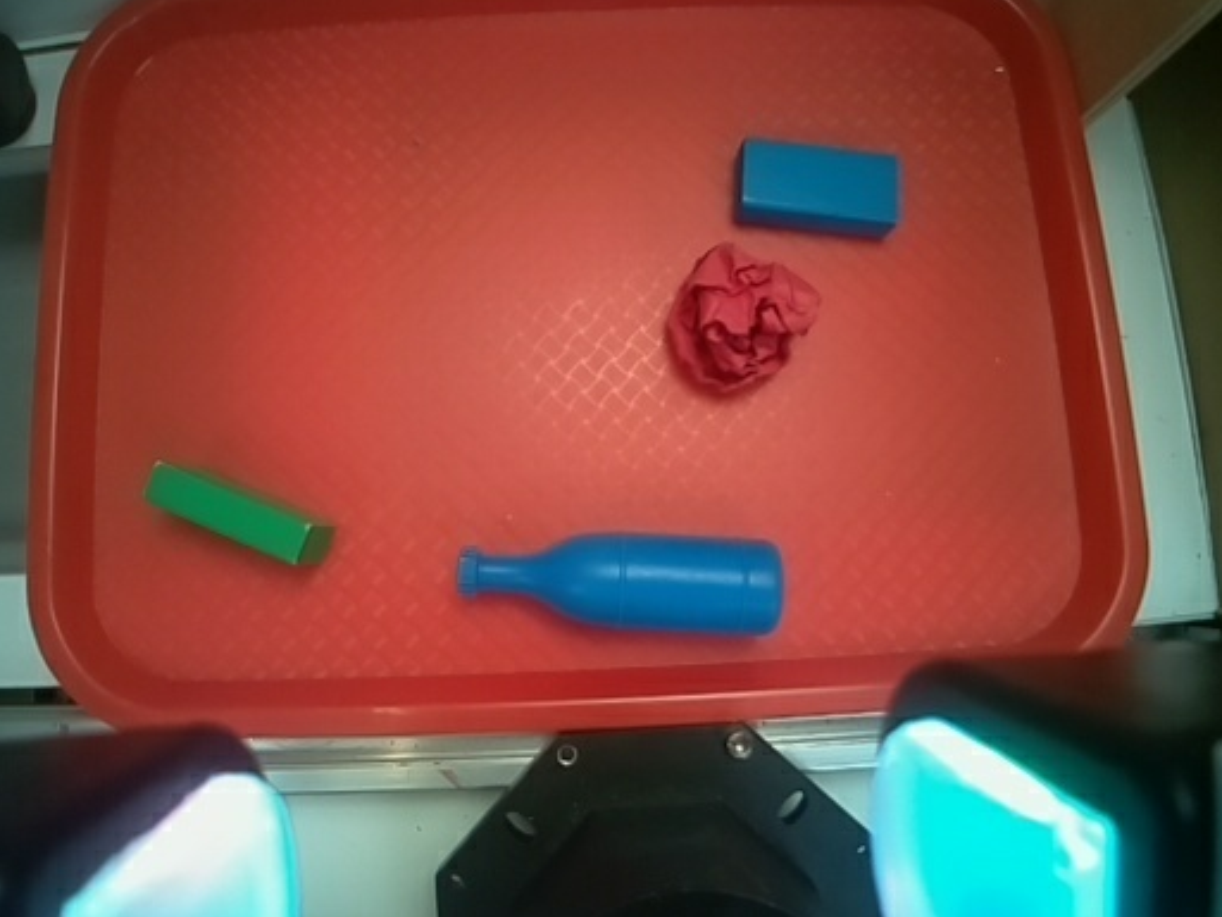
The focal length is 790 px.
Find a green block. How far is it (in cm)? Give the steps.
Pixel: (237, 513)
Opposite edges: (151, 477), (324, 552)
Size in the image = √((324 - 151)² + (552 - 477)²) = 189 px
Actual size ≈ 6.8 cm
Depth = focal length · actual size / size in the image = 790 · 6.8 / 189 = 28.4 cm
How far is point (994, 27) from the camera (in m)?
0.32
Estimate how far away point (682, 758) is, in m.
0.27
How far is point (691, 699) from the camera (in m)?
0.28
